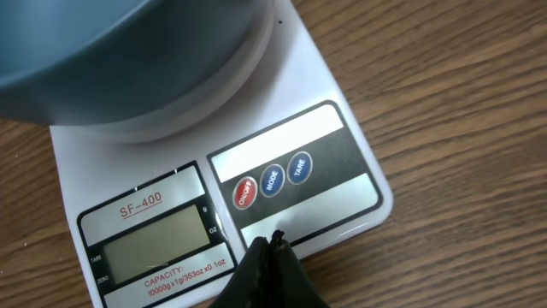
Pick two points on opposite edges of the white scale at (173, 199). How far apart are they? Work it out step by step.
True size ≈ 15.2 cm
Edges: (72, 237), (345, 100)
Size in the image = √((345 - 72)² + (237 - 100)²) = 305 px
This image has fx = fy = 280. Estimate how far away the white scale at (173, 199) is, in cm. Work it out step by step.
Distance from the camera = focal length × true size / size in the image = 280 × 15.2 / 305 = 14.0 cm
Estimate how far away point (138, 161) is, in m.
0.140
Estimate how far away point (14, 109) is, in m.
0.076
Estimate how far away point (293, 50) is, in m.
0.144
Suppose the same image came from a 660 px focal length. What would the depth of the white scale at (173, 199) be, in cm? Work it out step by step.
Distance from the camera = focal length × true size / size in the image = 660 × 15.2 / 305 = 32.9 cm
